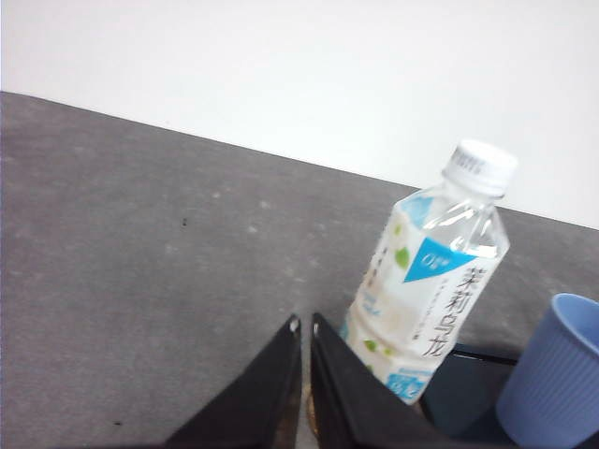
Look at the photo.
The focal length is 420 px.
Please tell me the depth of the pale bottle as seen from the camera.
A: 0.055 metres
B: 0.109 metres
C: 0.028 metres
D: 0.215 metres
D
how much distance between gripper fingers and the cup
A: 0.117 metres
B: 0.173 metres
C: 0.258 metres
C
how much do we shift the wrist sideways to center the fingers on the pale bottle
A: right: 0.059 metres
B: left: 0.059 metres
A
